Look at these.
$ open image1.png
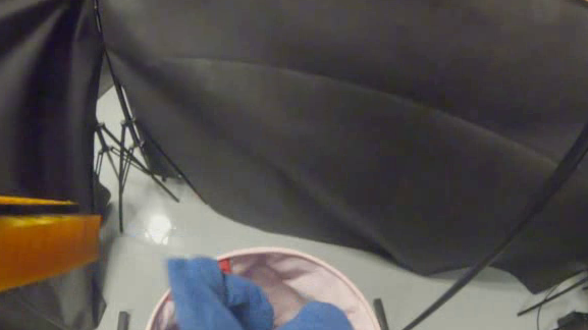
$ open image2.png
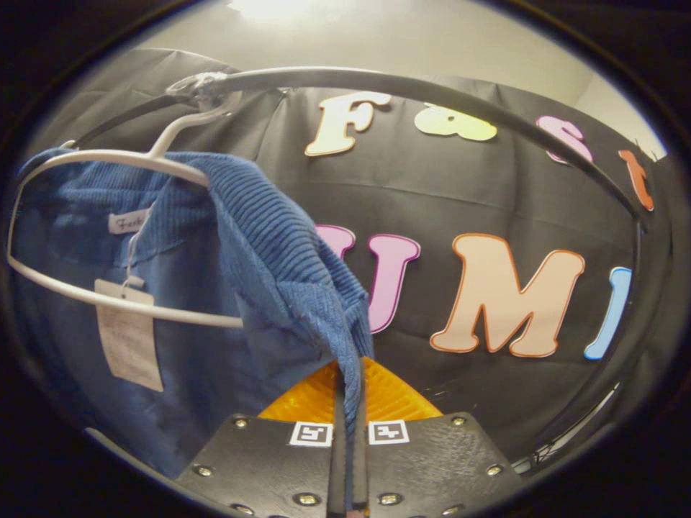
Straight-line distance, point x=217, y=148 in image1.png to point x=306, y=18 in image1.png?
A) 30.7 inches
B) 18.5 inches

B)

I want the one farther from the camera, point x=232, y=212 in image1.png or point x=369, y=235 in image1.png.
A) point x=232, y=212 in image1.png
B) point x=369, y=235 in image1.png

A)

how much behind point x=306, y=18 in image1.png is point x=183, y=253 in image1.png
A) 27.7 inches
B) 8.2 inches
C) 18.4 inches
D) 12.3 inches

C)

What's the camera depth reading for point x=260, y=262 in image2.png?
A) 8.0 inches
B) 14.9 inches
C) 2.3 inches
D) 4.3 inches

D)

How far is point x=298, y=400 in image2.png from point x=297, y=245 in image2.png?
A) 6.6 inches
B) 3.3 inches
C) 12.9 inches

B)

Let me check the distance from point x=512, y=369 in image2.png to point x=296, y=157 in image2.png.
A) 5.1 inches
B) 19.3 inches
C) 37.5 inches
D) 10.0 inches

C)

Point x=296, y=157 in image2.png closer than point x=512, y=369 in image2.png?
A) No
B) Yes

A)

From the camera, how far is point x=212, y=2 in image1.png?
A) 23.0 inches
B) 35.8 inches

A)

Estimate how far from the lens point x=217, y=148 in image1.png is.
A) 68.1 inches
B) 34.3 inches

B)

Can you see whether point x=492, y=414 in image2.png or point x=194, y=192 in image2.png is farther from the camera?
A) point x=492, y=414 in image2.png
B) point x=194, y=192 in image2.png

A)

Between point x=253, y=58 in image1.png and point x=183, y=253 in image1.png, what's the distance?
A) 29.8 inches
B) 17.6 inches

A)

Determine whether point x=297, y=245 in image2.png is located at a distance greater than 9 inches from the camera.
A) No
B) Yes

A)

